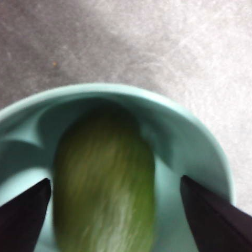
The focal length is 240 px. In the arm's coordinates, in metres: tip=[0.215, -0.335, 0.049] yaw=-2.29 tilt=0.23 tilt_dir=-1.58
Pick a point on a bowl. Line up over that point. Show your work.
Bowl: at (180, 126)
Where the gripper would land: (118, 183)
Offset right in the picture ≈ 0.034 m
Offset up in the picture ≈ 0.028 m
Picture right, in the arm's axes = (cos(yaw), sin(yaw)) = (cos(-2.29), sin(-2.29)) = (-0.659, -0.752)
Picture up, in the arm's axes = (-sin(yaw), cos(yaw)) = (0.752, -0.659)
Move = offset right · picture right + offset up · picture up = 0.034 · (-0.659, -0.752) + 0.028 · (0.752, -0.659) = (-0.001, -0.044) m
New position = tip + move = (0.215, -0.335) + (-0.001, -0.044) = (0.214, -0.379) m
Distance to move = √((-0.001)² + (-0.044)²) = 0.044 m
Lined up before moving (within 0.02 m)? 0.044 ≥ 0.02, so no
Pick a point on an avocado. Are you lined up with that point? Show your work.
Avocado: at (104, 183)
Where the gripper would land: (118, 183)
Offset right in the picture ≈ -0.009 m
Offset up in the picture ≈ 0.012 m
Picture right, in the arm's axes = (cos(yaw), sin(yaw)) = (cos(-2.29), sin(-2.29)) = (-0.659, -0.752)
Picture up, in the arm's axes = (-sin(yaw), cos(yaw)) = (0.752, -0.659)
Move = offset right · picture right + offset up · picture up = -0.009 · (-0.659, -0.752) + 0.012 · (0.752, -0.659) = (0.015, -0.001) m
New position = tip + move = (0.215, -0.335) + (0.015, -0.001) = (0.230, -0.336) m
Distance to move = √(0.015² + (-0.001)²) = 0.015 m
Lined up (within 0.02 m)? 0.015 < 0.02, so yes
